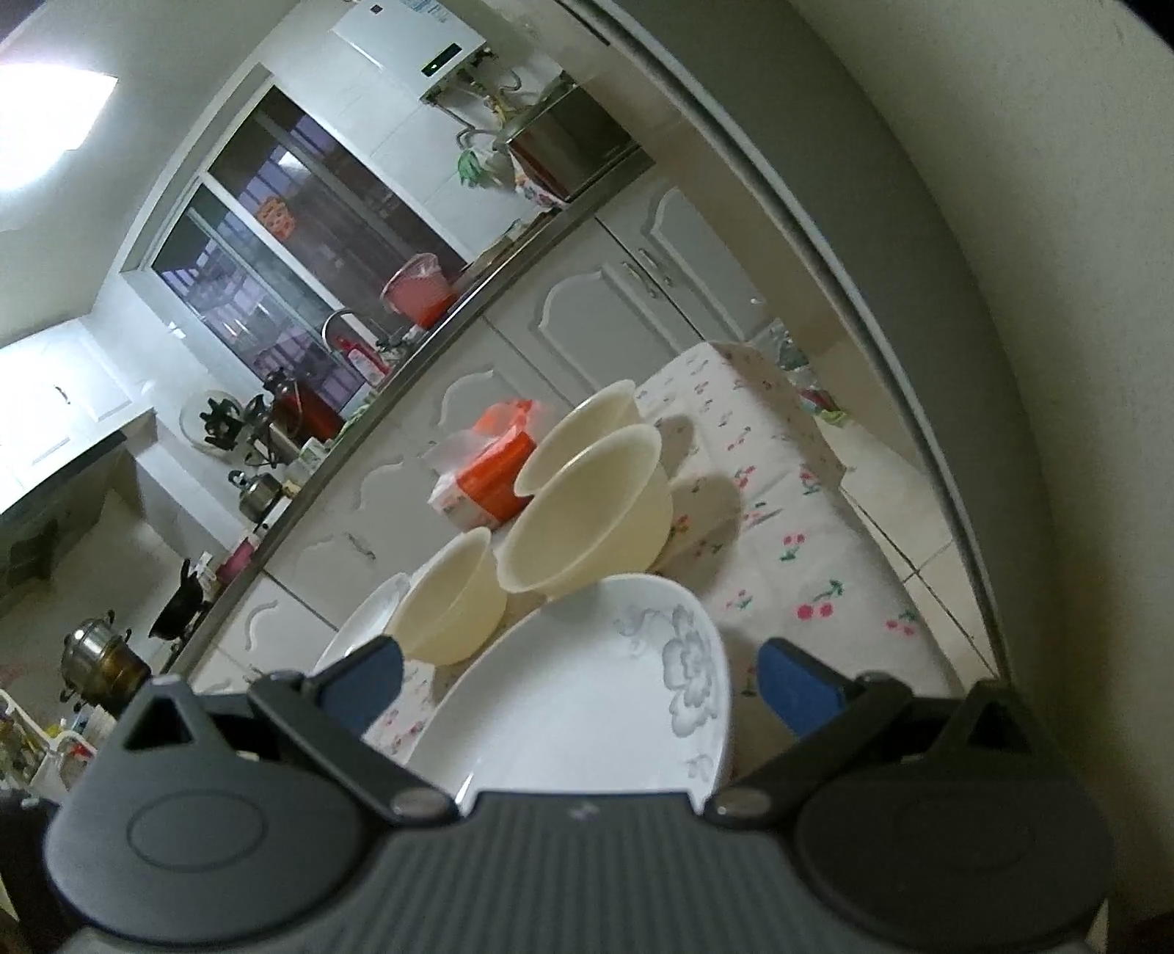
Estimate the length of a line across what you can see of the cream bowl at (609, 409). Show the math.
Physical span ≈ 10.0 cm
Opposite edges: (516, 477), (633, 396)
Apparent span = √((633 − 516)² + (477 − 396)²) = 142 px
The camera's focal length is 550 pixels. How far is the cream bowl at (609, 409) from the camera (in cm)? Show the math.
Depth = focal length × physical span ÷ apparent span = 550 × 10.0 ÷ 142 = 38.7 cm
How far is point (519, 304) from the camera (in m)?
1.26
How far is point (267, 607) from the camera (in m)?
1.51
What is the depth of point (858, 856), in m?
0.04
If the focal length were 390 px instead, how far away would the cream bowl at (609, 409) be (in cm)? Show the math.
Depth = focal length × physical span ÷ apparent span = 390 × 10.0 ÷ 142 = 27.5 cm
